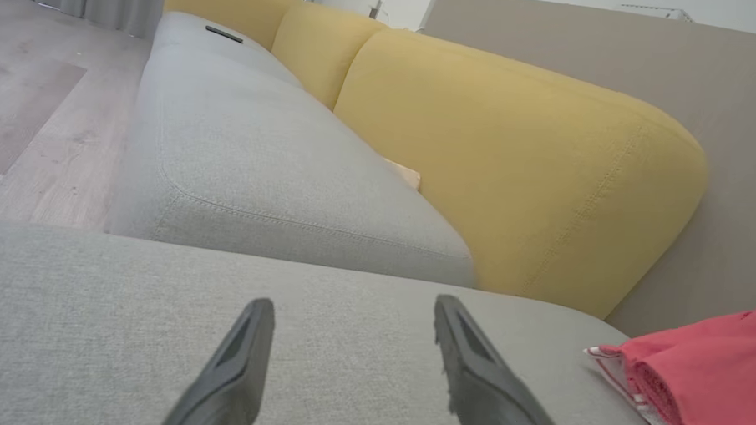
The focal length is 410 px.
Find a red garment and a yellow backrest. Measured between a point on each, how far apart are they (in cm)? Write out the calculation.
Red garment: pixel (728, 371), depth ≈ 33.8 cm
Yellow backrest: pixel (564, 171), depth ≈ 66.9 cm
Difference in the image plane ≈ 25.6 cm
Depth difference = 66.9 - 33.8 = 33.1 cm
Straight-line distance = √(difference in the image plane² + depth difference²) = √(25.6² + 33.1²) = 41.8 cm
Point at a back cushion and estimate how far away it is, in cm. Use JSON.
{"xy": [322, 33], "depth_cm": 173.3}
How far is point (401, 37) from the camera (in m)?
1.275
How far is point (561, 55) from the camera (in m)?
1.070
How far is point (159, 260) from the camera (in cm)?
29.2
